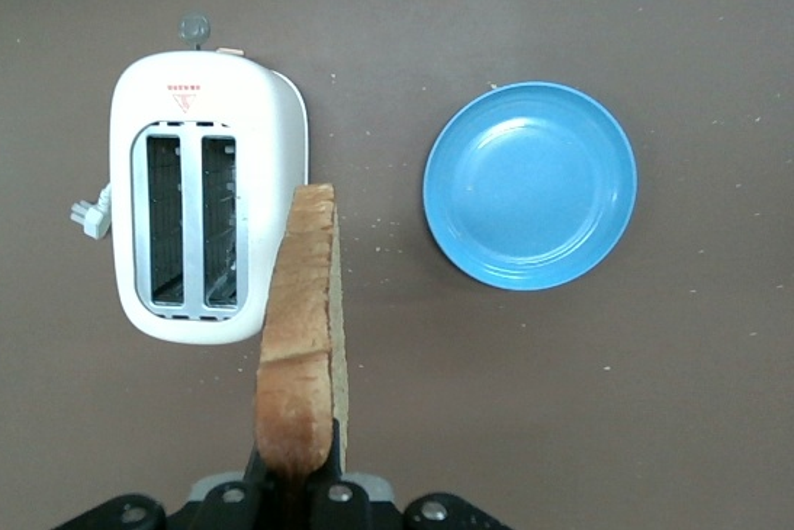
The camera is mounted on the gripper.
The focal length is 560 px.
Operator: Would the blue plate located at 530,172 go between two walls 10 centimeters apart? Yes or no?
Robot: no
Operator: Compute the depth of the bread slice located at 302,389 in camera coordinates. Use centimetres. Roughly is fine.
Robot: about 13 centimeters
